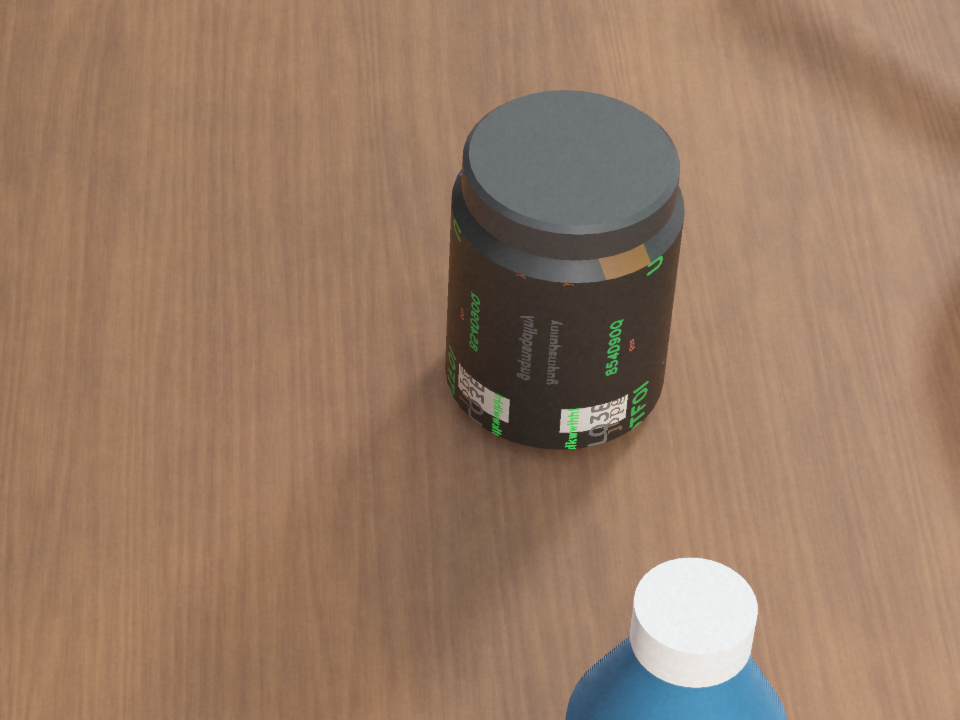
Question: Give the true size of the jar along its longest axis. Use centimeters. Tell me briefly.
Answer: Somewhere around 12.0 centimetres.

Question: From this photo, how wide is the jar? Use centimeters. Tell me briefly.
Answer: Close to 7.4 centimetres.

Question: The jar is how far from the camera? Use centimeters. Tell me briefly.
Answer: 82.0 centimetres or so.

